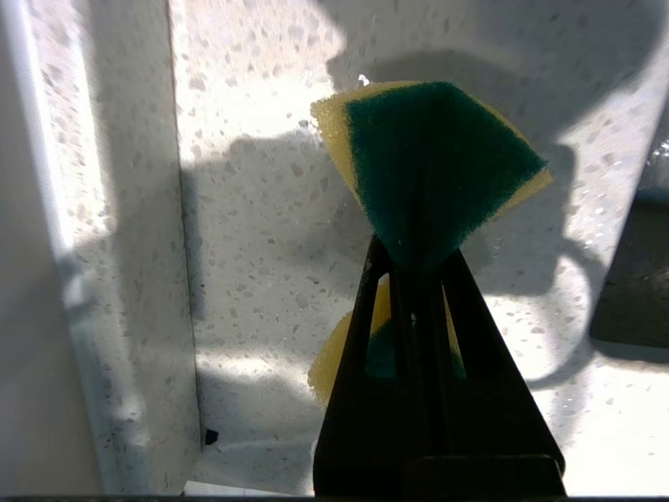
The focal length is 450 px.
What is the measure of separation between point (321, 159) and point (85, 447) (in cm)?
13.3

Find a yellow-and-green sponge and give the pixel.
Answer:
[433, 160]

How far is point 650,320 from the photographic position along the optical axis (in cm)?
16.6

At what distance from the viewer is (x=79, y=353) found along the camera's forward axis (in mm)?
158

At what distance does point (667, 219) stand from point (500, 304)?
0.218ft

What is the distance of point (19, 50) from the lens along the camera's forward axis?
0.125m

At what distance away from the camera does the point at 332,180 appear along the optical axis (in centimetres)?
16.4

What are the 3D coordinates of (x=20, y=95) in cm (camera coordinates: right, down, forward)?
(-8.4, -4.2, 12.9)

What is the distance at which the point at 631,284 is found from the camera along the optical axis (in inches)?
6.42

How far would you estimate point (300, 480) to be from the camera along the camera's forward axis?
0.222m

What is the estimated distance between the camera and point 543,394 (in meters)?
0.181

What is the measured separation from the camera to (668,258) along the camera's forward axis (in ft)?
0.519

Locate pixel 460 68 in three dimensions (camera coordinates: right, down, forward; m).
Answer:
(0.040, -0.058, 0.142)
